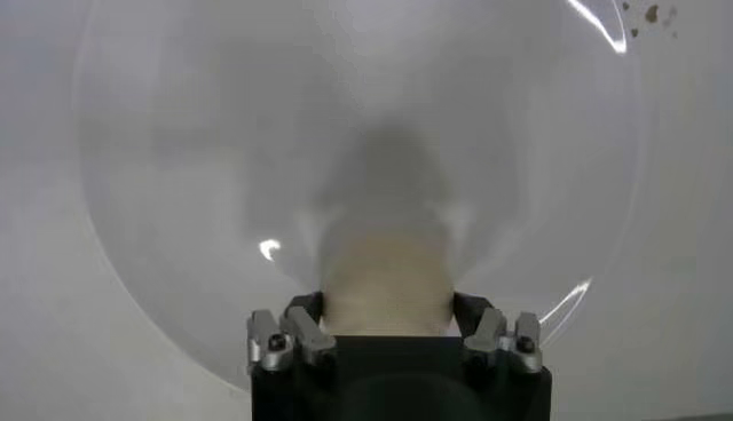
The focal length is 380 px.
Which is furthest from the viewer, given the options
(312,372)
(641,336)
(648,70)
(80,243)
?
(641,336)

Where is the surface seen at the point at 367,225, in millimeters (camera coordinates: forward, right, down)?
(234, -2, 9)

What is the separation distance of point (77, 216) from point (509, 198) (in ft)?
0.863

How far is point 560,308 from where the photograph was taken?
258mm

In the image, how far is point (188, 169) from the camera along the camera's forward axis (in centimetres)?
21.6

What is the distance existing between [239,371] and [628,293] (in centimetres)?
26.7

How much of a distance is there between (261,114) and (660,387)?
0.340 metres

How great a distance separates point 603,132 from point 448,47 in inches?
4.59

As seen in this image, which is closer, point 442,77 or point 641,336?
point 442,77

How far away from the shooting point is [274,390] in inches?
5.24

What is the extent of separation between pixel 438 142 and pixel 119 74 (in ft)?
0.594

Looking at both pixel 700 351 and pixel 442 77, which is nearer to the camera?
pixel 442 77

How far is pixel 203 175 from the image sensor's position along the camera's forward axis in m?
0.218

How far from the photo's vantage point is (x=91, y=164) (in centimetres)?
20.2

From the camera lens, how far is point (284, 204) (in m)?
0.227

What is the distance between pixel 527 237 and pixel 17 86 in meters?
0.315

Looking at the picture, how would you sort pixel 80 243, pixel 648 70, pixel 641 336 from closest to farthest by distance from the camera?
1. pixel 80 243
2. pixel 648 70
3. pixel 641 336

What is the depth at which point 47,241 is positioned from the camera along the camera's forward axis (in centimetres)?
21.8

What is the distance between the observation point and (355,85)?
222 millimetres

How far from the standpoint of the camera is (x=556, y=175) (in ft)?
0.798

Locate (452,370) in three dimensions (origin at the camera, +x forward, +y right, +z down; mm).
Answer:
(146, 32, 62)

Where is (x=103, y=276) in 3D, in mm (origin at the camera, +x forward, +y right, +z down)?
(224, -161, 39)

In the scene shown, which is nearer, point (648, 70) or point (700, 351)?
point (648, 70)
